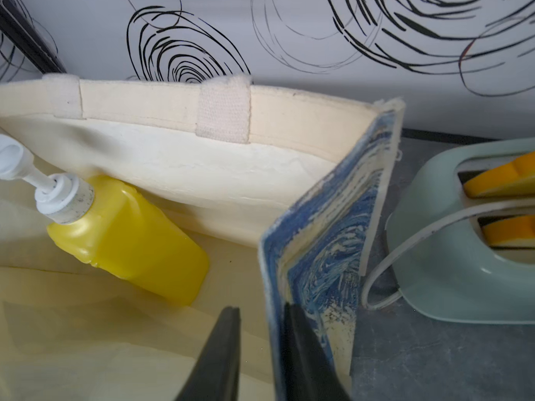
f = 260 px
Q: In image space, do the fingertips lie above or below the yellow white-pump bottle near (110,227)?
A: below
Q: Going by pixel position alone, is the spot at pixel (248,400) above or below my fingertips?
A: below
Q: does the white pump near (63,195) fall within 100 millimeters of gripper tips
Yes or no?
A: no
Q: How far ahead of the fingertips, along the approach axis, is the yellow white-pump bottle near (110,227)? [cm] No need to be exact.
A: 11 centimeters
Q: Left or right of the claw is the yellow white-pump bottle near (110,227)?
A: left
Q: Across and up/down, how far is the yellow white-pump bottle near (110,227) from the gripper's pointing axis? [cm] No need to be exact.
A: left 13 centimeters, then down 5 centimeters
